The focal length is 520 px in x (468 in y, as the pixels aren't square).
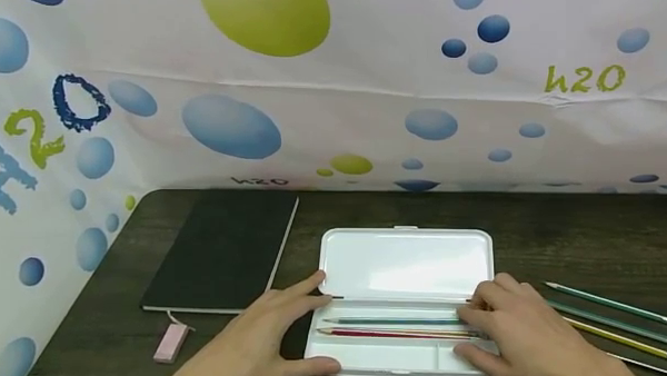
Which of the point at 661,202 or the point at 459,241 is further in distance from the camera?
the point at 661,202

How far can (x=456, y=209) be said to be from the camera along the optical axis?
2.429 ft

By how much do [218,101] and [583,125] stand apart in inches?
16.07

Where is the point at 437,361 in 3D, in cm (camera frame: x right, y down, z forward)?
(11.0, 19.9, 55.6)

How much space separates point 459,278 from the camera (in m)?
0.598

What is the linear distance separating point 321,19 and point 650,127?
36.5 centimetres

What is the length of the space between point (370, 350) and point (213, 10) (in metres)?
0.411

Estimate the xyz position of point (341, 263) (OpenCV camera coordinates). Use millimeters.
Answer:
(11, 97, 627)

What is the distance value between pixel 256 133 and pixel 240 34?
0.164 metres

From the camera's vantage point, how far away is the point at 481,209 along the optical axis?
0.728 metres

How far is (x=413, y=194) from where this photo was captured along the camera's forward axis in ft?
2.554

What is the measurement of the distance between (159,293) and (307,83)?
33.1 cm

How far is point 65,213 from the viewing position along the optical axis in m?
0.663

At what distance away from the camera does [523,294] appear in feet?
1.695

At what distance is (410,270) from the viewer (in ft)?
1.996

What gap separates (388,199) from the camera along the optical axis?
0.798m

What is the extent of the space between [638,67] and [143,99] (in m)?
0.547

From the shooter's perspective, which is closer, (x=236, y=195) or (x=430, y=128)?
(x=430, y=128)

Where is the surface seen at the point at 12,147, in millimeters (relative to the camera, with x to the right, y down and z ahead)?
(-338, -50, 594)

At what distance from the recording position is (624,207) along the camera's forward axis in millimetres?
684
